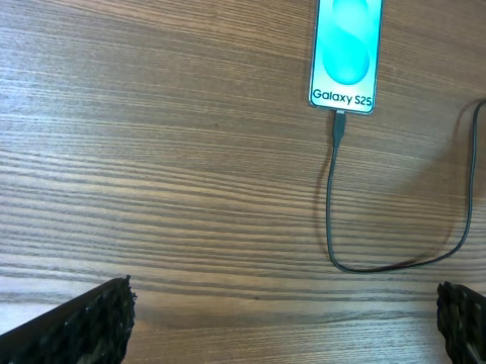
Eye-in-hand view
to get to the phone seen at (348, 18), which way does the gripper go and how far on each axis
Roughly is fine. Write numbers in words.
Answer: Right by six centimetres, then up by eight centimetres, then forward by thirty centimetres.
